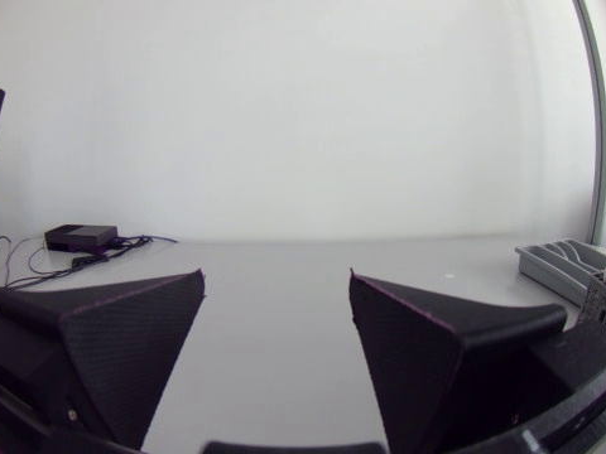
The surface at x=410, y=101 is at a depth of 736 mm.
The surface at x=226, y=135 is at a depth of 736 mm.
The surface at x=274, y=25 is at a depth of 660 mm.
The surface at x=169, y=61 is at a depth of 666 mm.
The surface at x=283, y=307 is at a depth of 473 mm.
The surface at x=192, y=308 is at a depth of 97 mm.
The distance between the lens and the surface at x=385, y=63 is 704 mm.
The 3D distance between the surface at x=410, y=101 and the surface at x=385, y=63 comes to 133 mm.
